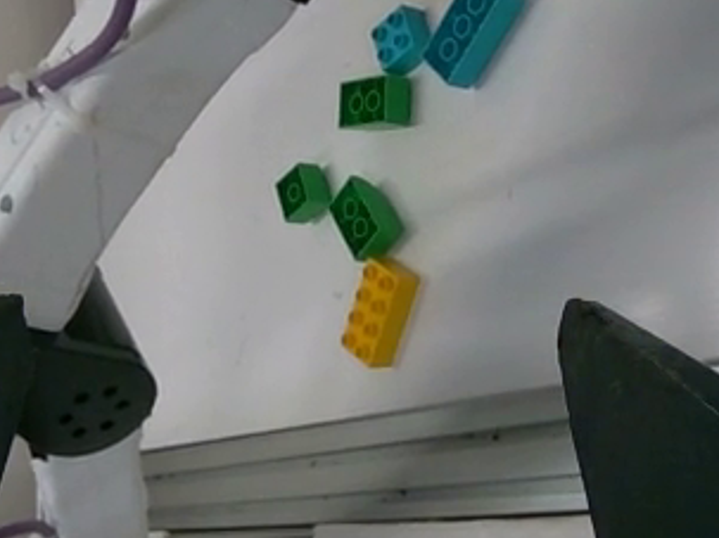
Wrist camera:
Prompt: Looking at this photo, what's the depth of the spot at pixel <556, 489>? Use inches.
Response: 20

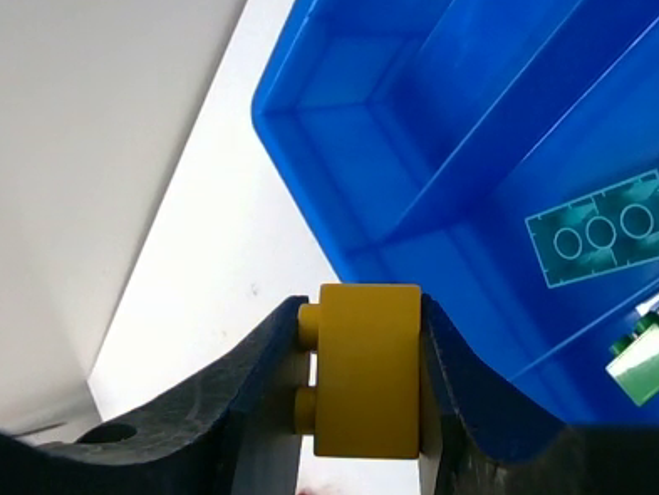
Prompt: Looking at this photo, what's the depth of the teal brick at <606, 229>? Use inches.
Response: 10

